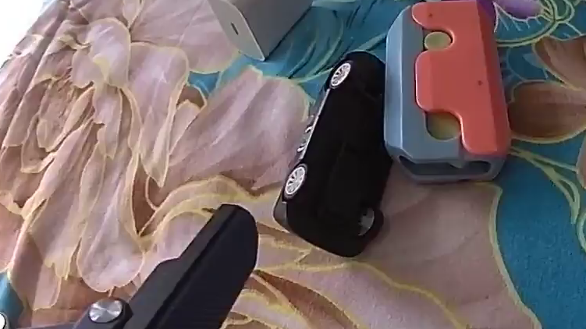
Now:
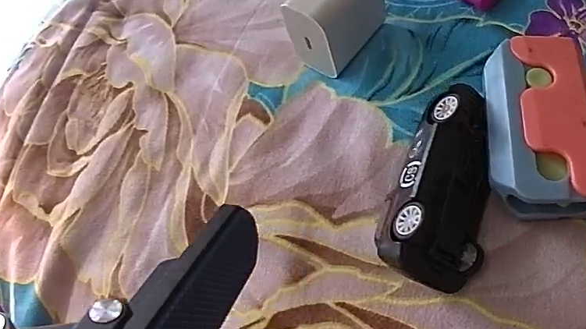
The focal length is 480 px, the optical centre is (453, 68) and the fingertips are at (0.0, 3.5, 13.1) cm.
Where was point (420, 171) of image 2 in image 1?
[310, 135]
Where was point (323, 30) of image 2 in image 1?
[242, 15]
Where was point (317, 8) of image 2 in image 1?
out of view
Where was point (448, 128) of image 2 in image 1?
[341, 93]
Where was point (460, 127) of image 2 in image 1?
[356, 93]
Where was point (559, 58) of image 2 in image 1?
[460, 20]
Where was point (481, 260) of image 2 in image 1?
[380, 224]
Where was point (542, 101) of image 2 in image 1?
[438, 63]
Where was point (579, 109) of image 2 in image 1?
[476, 69]
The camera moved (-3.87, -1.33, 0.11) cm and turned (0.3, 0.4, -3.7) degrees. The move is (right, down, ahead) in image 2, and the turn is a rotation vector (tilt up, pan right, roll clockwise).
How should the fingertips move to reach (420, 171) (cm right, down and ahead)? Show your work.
Same point in image 1: (310, 135)
Lens distortion: small
Without the rotation = (310, 135) rotated by (-0.3, -0.4, 3.7) degrees = (302, 128)
Parallax in x = 302 - 420 = -118 px
Pixels from centre = 302 - 453 = -151 px
Depth = (focal length · move right - pixels from centre · move ahead) / parallax = (480 · (-3.87) - (-151) · 0.11) / (-118) = (-1857.6 - (-16.61)) / (-118) = -1840.99 / (-118) = 15.6 cm
Right of the camera = (x - centre x) · depth / focal length = (420 - 453) · 15.6 / 480 = -1.1 cm
Down from the camera = (y - centre y) · depth / focal length = (171 - 68) · 15.6 / 480 = 3.3 cm
From the fingertips = (right, down, depth) - fingertips = (-1.1, 3.3, 15.6) - (0.0, 3.5, 13.1) = (-1.1, -0.2, 2.5) cm
Between the fingers? no
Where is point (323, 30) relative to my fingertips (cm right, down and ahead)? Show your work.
Same point in image 1: (242, 15)
Lens distortion: too large to triangulate
Depth by eye ≈ 19.4 cm
Right of the camera ≈ -5.4 cm
Down from the camera ≈ -1.6 cm
From the fingertips = (right, down, depth) - fingertips = (-5.4, -1.6, 19.4) - (0.0, 3.5, 13.1) = (-5.4, -5.1, 6.3) cm
Between the fingers? no
